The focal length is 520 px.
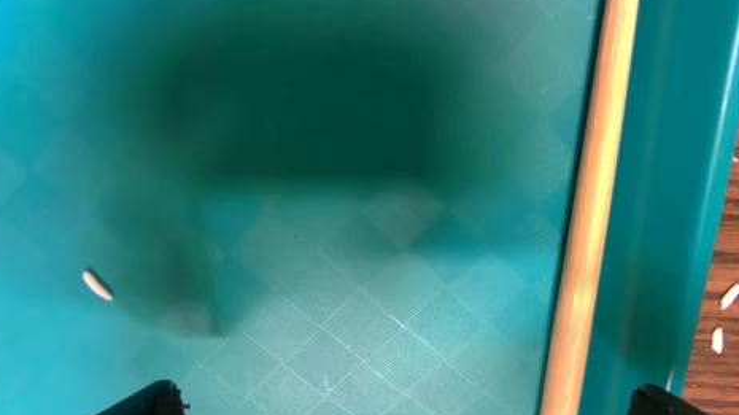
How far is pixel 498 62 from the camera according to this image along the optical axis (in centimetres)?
9.6

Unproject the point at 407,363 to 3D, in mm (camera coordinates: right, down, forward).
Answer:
(9, 36, 116)

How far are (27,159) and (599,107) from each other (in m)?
0.112

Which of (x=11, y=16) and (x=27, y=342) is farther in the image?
(x=27, y=342)

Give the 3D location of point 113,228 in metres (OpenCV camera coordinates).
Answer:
(-0.052, 0.004, 0.109)

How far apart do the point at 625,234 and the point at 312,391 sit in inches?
3.05

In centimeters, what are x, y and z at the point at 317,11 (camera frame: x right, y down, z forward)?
(-0.9, -3.5, 9.5)

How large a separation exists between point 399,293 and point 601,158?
0.163 ft

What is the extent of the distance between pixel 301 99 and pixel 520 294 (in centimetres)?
6.2

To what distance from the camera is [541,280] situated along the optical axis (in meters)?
0.109

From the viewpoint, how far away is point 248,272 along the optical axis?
111 millimetres

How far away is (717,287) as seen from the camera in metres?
0.109

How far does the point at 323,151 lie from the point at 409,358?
1.99 inches

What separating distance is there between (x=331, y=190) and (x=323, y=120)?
1.4cm

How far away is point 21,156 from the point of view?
106 mm

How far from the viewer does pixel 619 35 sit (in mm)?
91

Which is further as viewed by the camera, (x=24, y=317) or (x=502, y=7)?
(x=24, y=317)

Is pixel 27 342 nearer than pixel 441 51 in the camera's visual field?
No

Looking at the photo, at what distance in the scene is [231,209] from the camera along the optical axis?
0.107m

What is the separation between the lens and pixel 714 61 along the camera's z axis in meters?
0.086

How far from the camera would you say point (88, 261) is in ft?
0.367
